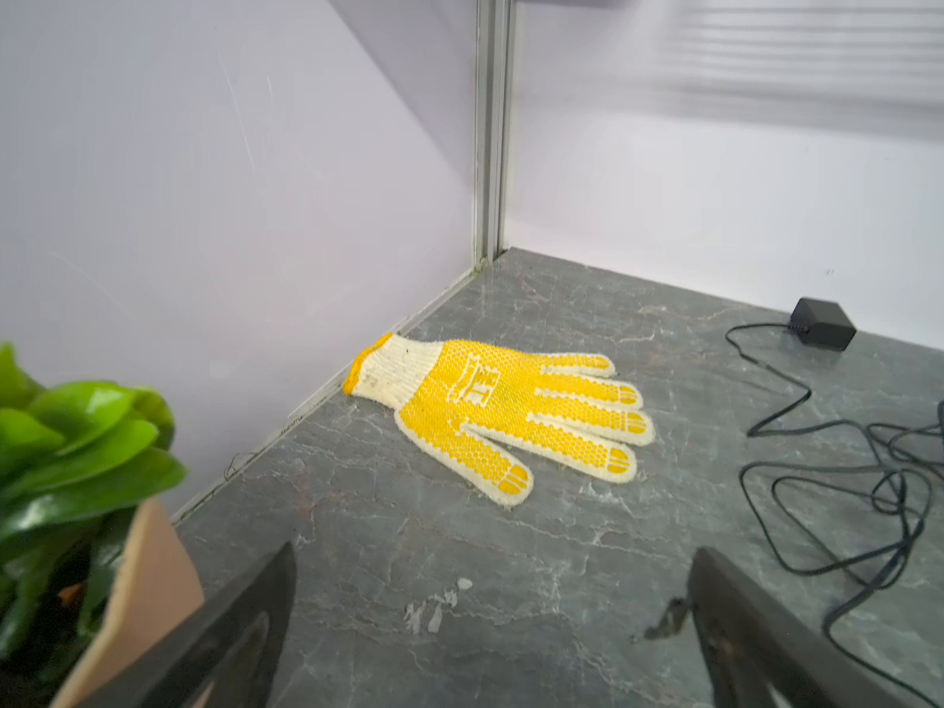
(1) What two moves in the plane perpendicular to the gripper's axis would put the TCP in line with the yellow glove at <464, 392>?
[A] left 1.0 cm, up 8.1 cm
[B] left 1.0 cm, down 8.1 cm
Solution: B
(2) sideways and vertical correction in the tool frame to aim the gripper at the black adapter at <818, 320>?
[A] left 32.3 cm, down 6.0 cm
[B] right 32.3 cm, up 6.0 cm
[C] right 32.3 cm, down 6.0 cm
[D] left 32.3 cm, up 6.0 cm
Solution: C
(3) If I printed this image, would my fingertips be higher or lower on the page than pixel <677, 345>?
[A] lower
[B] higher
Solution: A
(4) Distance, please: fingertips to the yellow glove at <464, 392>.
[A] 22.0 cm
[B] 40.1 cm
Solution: A
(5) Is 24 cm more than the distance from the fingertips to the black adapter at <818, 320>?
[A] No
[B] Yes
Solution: A
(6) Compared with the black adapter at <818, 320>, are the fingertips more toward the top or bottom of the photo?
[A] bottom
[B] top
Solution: A
